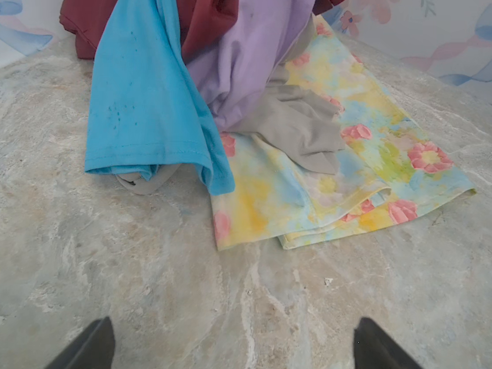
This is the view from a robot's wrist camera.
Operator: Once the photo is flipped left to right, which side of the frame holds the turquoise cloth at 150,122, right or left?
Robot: right
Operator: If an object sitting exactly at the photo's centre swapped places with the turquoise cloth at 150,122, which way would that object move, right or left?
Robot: left
